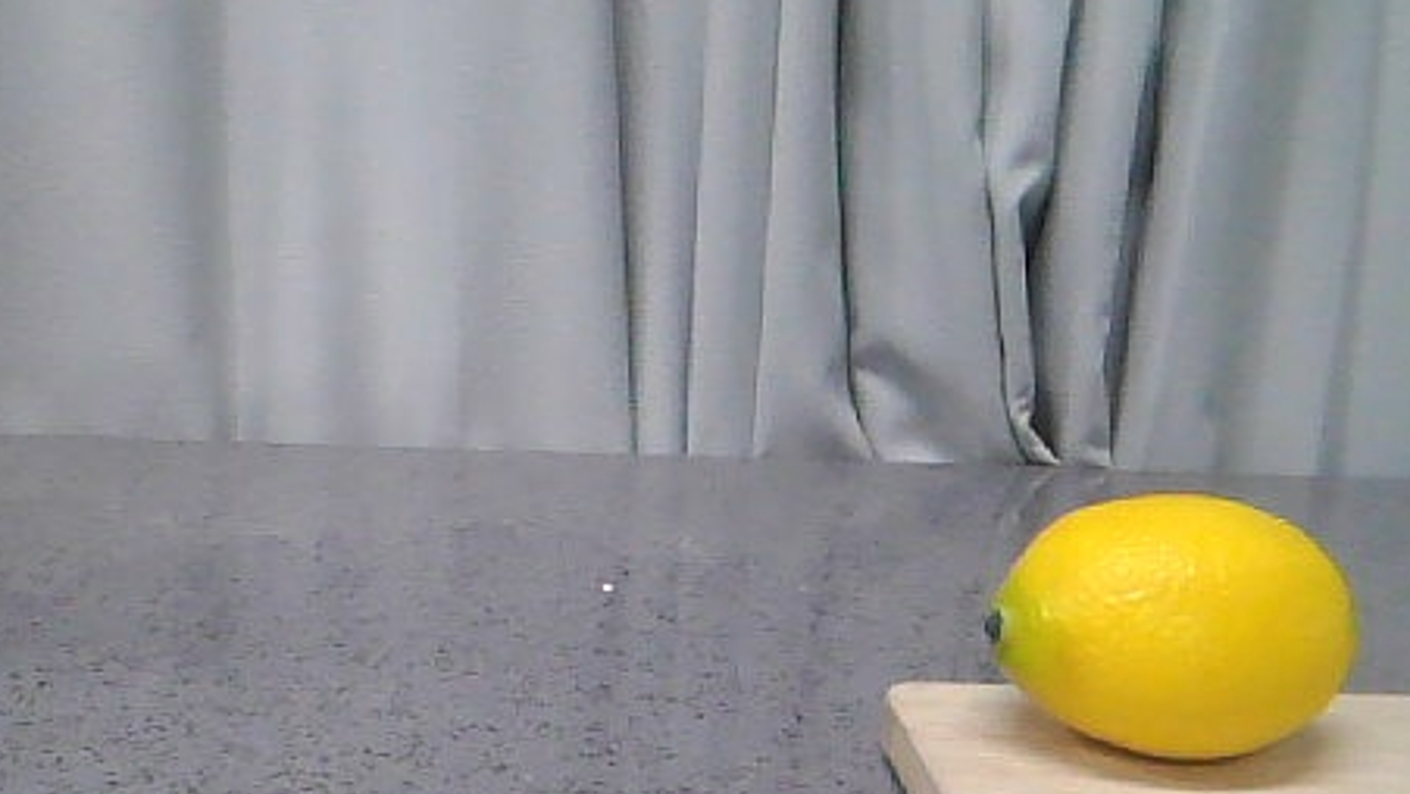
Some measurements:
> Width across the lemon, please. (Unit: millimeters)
roughly 87 millimeters
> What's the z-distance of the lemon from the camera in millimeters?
roughly 357 millimeters
